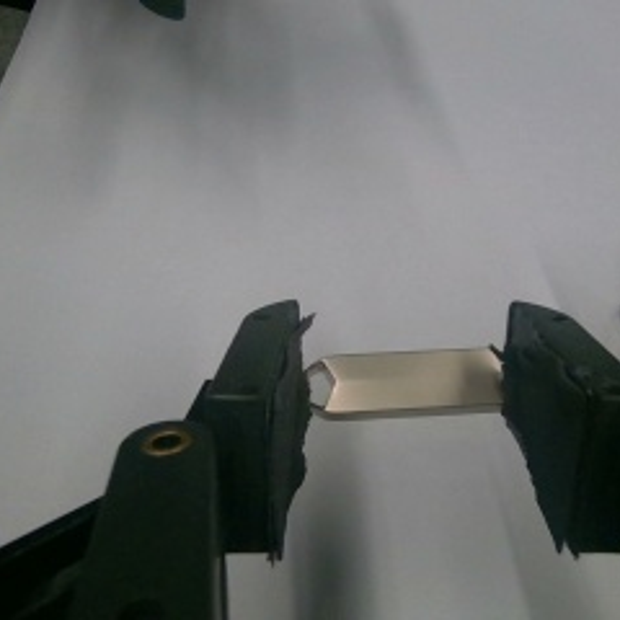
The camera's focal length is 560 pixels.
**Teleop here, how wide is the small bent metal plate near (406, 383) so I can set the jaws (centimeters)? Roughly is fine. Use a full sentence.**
The real width of the small bent metal plate near (406, 383) is roughly 1 centimeter.

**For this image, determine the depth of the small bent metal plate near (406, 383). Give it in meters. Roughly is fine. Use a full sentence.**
Looking through the camera, the small bent metal plate near (406, 383) is about 0.09 meters away.

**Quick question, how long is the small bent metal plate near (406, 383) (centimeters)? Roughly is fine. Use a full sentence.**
Along its longest axis, the small bent metal plate near (406, 383) measures 3 centimeters.

